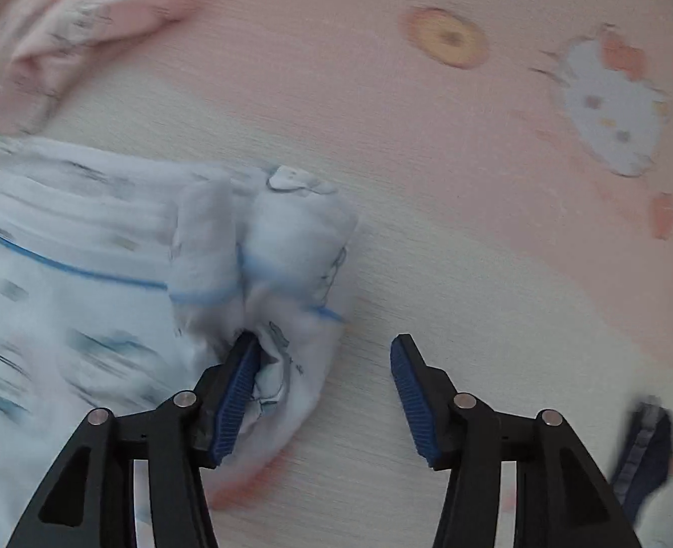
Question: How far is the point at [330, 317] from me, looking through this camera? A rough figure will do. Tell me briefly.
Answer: The camera depth at the point at [330, 317] is 99 millimetres.

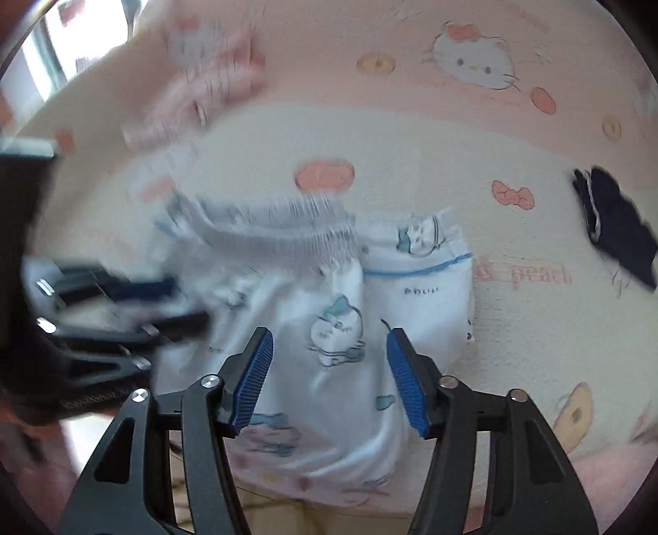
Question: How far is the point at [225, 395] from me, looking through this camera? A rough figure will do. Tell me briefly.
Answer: The camera depth at the point at [225, 395] is 73 millimetres.

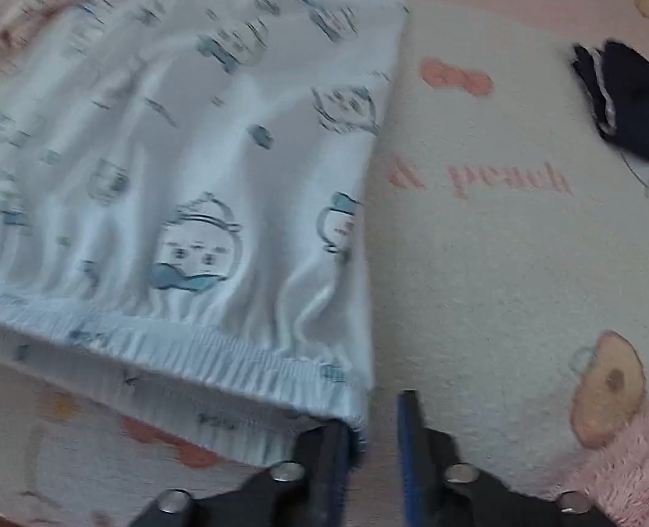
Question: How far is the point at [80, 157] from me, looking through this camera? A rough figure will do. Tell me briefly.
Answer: The camera depth at the point at [80, 157] is 179 millimetres.

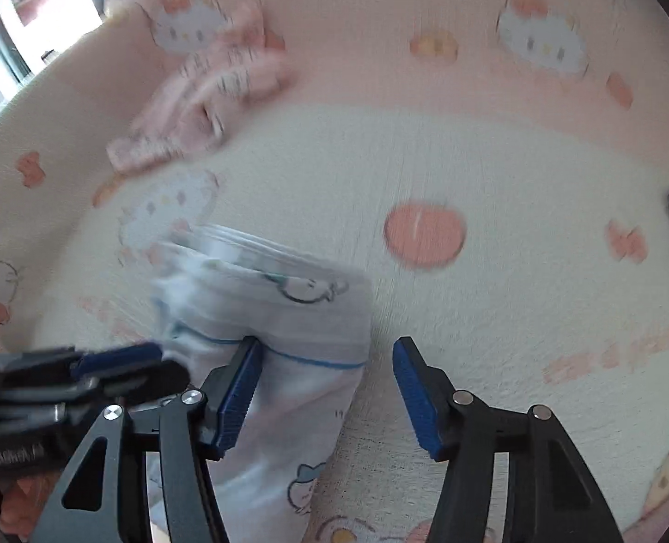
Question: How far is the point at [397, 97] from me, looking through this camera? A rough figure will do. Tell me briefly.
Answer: The camera depth at the point at [397, 97] is 244 millimetres.

